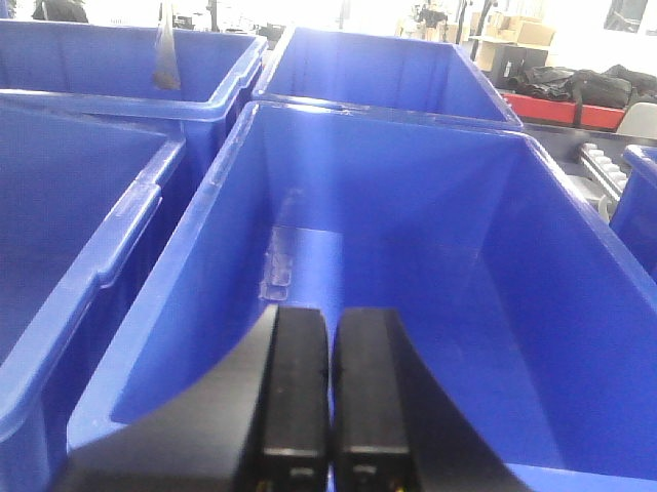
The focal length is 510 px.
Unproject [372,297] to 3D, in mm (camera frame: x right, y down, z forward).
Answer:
(63, 85, 579)

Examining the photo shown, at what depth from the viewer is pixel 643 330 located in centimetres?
35.4

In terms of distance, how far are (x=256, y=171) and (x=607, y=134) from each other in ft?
2.730

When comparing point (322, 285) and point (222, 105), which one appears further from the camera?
point (322, 285)

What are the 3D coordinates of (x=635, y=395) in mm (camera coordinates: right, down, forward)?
(221, 119, 353)

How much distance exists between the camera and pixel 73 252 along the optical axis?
57.1 centimetres

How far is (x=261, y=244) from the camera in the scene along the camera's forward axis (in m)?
0.628

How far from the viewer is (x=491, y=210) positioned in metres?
0.644

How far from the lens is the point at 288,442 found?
3.08 inches

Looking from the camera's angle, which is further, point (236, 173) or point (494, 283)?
point (494, 283)

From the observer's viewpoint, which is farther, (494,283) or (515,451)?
(494,283)

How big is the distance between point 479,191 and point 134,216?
427mm

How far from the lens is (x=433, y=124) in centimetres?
60.5

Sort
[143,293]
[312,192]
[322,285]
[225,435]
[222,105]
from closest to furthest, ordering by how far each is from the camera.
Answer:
[225,435]
[143,293]
[222,105]
[322,285]
[312,192]

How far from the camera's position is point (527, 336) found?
516 millimetres

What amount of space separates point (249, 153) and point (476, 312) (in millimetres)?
307

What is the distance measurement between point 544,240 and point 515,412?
0.555 ft

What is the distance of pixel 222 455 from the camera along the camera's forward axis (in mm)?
63

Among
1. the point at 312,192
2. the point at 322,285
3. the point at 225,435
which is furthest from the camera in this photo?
the point at 312,192

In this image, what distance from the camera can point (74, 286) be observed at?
306mm

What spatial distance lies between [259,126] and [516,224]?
315mm

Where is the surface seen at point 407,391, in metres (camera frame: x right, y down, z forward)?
(0.015, 0.028, 0.085)

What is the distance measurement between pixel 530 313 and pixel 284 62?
530 mm
